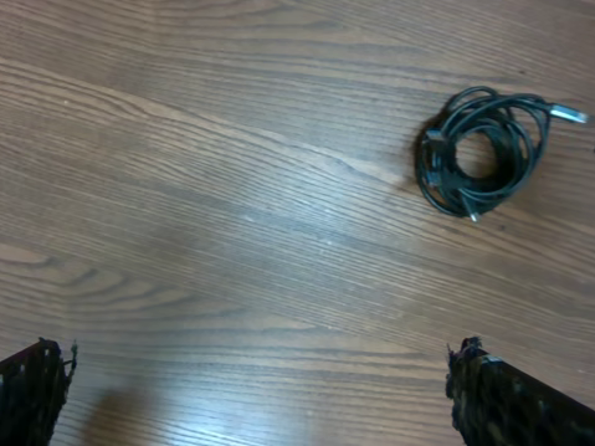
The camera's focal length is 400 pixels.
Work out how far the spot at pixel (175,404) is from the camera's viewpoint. ~364 millimetres.
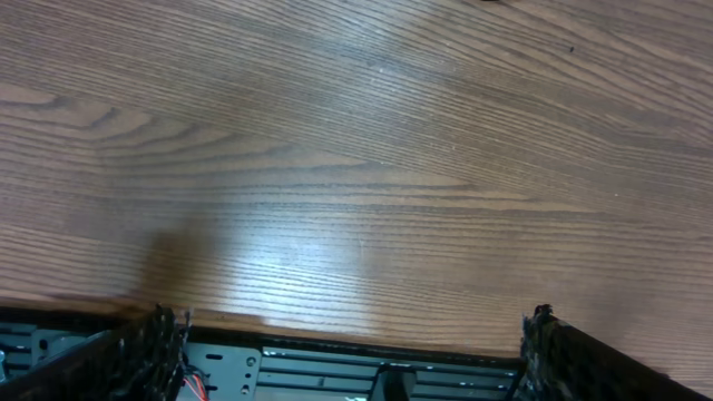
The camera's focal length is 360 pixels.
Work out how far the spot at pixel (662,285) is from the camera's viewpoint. ~439 millimetres.
